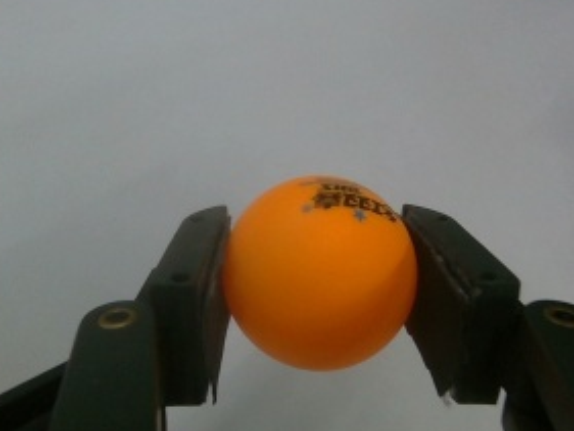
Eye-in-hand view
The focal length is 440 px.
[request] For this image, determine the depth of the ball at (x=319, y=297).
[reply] around 67 mm
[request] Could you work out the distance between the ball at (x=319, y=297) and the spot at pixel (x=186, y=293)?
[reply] around 21 mm
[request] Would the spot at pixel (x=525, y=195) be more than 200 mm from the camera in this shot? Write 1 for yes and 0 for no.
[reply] 1
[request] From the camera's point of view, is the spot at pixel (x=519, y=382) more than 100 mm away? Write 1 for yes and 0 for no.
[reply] 0
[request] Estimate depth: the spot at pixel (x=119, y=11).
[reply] around 249 mm
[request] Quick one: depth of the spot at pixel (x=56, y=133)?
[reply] around 201 mm
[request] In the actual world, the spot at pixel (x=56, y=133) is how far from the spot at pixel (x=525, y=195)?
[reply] around 263 mm
